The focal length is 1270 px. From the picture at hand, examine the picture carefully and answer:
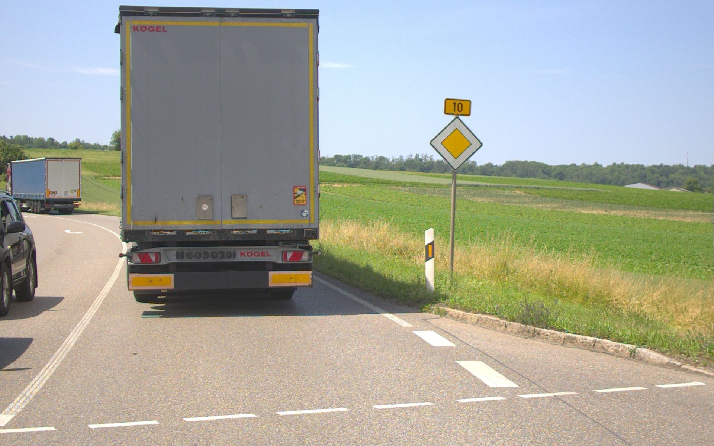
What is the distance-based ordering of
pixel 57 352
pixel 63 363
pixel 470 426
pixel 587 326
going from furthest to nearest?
pixel 587 326 → pixel 57 352 → pixel 63 363 → pixel 470 426

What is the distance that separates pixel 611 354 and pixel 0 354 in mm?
6061

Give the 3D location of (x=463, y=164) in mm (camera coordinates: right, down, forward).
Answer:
(1641, -814, 19137)

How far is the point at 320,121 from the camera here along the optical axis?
51.6 ft

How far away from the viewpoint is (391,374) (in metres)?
11.4

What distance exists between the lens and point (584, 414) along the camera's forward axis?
375 inches

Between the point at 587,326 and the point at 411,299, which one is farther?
the point at 411,299

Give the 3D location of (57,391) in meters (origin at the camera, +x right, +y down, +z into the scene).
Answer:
(-2.41, 1.39, 10.35)

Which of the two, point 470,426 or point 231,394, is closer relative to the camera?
point 470,426

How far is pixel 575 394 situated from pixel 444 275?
1153 cm

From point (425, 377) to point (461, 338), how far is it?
3.14 m

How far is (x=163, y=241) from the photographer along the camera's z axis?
15.8 m

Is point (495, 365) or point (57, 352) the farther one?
point (57, 352)

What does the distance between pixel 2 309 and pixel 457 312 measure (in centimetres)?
569

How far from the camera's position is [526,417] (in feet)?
30.4

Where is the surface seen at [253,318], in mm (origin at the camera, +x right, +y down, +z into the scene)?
(-1308, 1286, 16478)

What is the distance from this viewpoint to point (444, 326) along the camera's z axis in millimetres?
15518

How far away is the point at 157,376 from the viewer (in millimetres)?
11370

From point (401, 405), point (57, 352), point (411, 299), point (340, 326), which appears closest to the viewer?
point (401, 405)

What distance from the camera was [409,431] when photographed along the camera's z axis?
28.4 feet

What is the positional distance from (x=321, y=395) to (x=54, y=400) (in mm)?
2097

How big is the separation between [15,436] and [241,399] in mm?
2046

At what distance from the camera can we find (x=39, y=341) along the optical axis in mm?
13978
